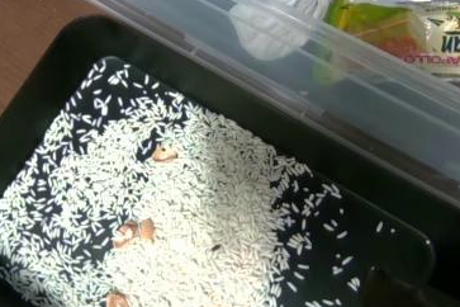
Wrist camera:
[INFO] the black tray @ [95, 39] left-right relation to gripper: left
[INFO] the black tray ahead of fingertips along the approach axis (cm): 20.4
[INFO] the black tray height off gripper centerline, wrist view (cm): 1.4 up
